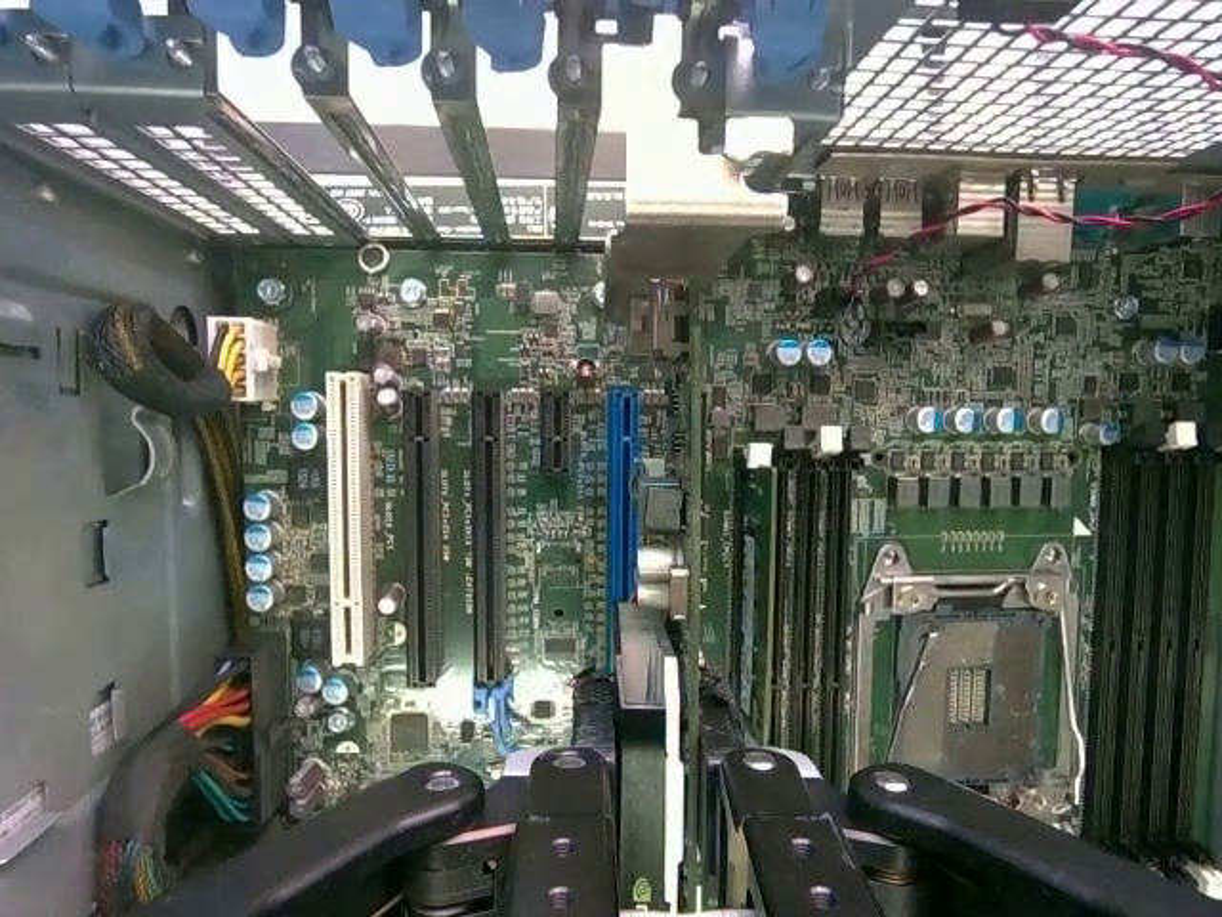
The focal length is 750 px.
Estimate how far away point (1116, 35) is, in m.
0.131
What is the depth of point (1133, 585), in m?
0.247
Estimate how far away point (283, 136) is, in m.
0.140
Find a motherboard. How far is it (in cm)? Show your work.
Location: (816, 463)
Endpoints: (249, 525), (1105, 536)
Size in the image = sqrt((1105 - 249)^2 + (536 - 525)^2) = 856 px
Actual size ≈ 27.2 cm
Depth = focal length * actual size / size in the image = 750 * 27.2 / 856 = 23.8 cm
